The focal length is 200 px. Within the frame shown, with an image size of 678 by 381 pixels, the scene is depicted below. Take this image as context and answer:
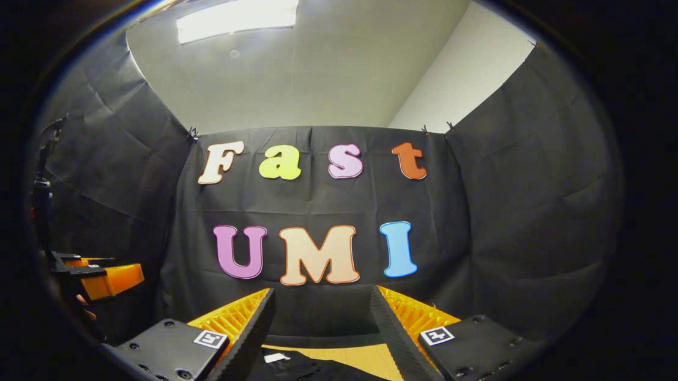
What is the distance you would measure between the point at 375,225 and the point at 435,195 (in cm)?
40.9

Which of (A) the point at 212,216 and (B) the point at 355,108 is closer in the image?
(A) the point at 212,216

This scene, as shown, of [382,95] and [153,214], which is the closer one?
[153,214]

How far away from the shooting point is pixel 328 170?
1.074 m

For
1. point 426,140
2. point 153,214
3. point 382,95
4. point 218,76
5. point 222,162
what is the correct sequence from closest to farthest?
point 153,214
point 222,162
point 426,140
point 218,76
point 382,95

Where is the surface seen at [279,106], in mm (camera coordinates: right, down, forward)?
(-671, -1173, 2178)

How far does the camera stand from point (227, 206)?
913mm

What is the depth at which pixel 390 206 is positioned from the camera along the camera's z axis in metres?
0.988

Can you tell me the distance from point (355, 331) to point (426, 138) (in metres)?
1.375

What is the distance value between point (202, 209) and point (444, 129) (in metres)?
1.874

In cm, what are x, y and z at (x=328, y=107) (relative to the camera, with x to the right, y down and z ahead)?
(-10.4, -117.3, 230.1)

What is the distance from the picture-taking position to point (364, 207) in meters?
0.978

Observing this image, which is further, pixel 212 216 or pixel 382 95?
pixel 382 95

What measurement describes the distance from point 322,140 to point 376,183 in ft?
1.421

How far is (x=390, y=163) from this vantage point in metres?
1.127

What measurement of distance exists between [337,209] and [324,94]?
176.8 cm

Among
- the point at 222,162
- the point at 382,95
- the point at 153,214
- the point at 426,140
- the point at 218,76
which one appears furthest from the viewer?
the point at 382,95

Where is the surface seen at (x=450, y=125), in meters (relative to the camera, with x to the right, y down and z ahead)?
(0.824, -0.562, 1.254)

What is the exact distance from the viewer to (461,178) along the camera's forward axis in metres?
1.092

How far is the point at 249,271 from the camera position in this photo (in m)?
0.781

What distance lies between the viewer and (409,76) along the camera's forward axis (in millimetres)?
1818

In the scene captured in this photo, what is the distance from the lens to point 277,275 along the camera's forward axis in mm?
791

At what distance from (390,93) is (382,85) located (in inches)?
6.73
